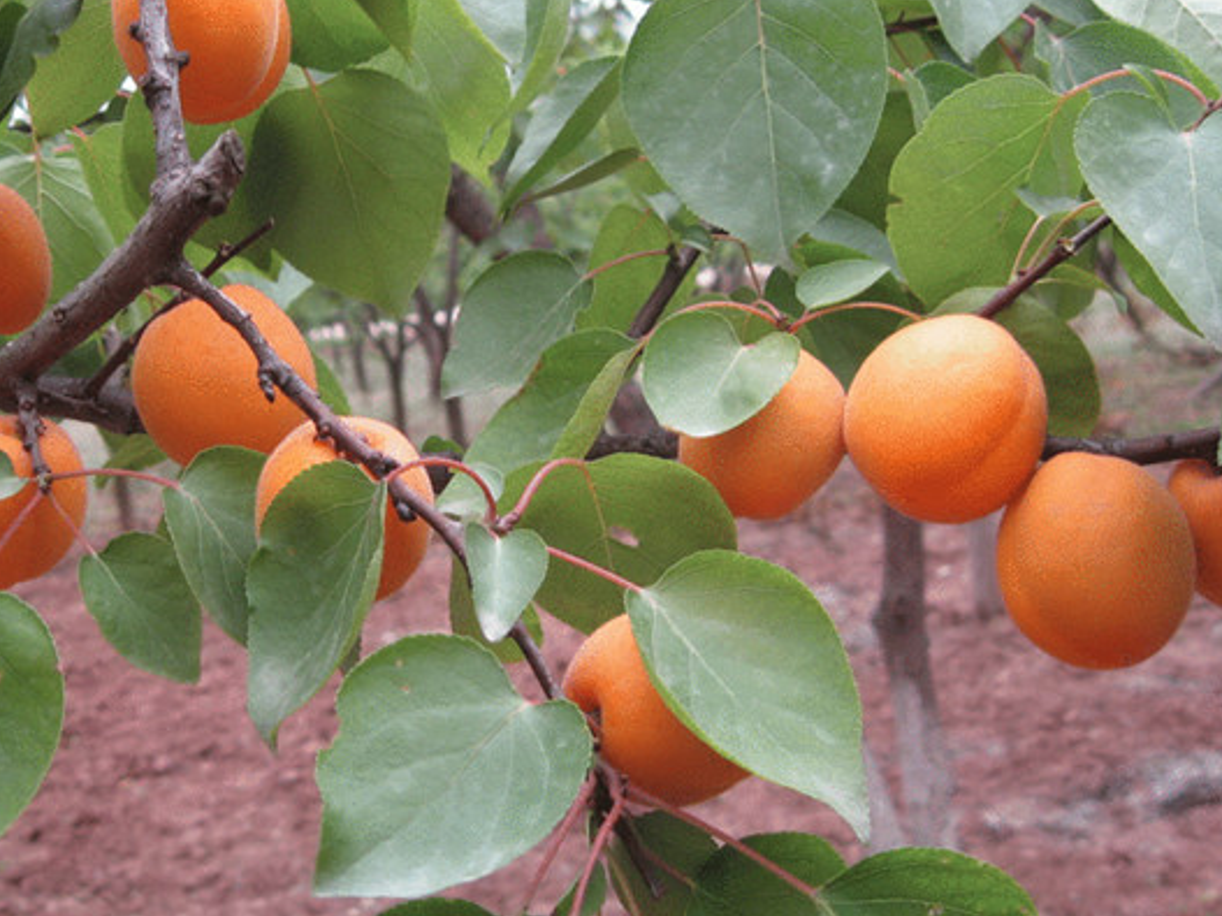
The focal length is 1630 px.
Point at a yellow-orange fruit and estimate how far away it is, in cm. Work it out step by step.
Pixel: (947, 418)
Opposite edges: (907, 513), (986, 321)
Size in pixels = sqrt((986 - 907)**2 + (513 - 321)**2) = 208 px
Actual size ~ 5.0 cm
Depth = focal length * actual size / size in pixels = 1630 * 5.0 / 208 = 39.2 cm
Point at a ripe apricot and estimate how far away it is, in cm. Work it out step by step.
Pixel: (1095, 562)
Opposite edges: (1070, 453), (1121, 666)
Size in pixels = sqrt((1121 - 1070)**2 + (666 - 453)**2) = 219 px
Actual size ~ 5.2 cm
Depth = focal length * actual size / size in pixels = 1630 * 5.2 / 219 = 38.7 cm
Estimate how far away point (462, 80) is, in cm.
46.1
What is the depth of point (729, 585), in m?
0.343
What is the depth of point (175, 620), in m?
0.422
